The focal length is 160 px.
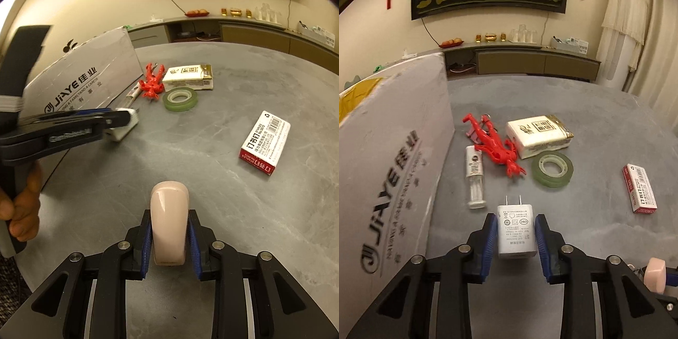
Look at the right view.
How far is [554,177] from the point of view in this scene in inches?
6.66

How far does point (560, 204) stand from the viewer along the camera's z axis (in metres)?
0.156

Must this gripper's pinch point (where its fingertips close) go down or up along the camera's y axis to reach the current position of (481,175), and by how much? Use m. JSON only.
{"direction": "up", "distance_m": 0.034}

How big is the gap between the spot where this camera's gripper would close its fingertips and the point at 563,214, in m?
0.054

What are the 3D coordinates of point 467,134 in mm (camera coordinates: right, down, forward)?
(-58, -50, 218)

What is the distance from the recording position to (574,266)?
0.060 m

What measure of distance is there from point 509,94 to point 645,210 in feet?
1.042

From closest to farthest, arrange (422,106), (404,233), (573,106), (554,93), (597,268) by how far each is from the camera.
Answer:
(597,268) < (404,233) < (422,106) < (573,106) < (554,93)

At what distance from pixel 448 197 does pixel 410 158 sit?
0.065 m

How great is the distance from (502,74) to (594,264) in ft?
4.703

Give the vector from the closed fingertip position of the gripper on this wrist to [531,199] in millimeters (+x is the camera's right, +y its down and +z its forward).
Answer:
(18, -10, 31)

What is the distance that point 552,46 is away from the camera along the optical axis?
1.244 m

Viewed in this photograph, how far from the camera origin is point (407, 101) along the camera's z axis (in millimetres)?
95

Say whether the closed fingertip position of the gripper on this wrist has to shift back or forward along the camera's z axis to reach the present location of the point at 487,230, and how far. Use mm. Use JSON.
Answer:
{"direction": "back", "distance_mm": 33}

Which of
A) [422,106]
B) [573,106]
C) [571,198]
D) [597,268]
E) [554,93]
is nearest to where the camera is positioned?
[597,268]

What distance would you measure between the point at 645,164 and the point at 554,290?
243 millimetres

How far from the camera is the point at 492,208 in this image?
6.03 inches

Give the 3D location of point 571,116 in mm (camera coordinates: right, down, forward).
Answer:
(112, -97, 265)

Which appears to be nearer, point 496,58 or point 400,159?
point 400,159

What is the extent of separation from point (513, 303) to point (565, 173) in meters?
0.143

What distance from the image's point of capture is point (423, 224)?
125 mm

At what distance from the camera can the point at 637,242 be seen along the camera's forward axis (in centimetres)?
12.3

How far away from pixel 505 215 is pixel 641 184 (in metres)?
0.180

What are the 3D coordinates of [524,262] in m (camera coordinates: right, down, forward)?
(0.013, 0.079, 0.120)

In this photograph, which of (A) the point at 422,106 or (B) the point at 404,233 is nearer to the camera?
(B) the point at 404,233

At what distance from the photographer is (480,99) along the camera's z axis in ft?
0.970

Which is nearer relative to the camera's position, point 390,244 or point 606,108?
point 390,244
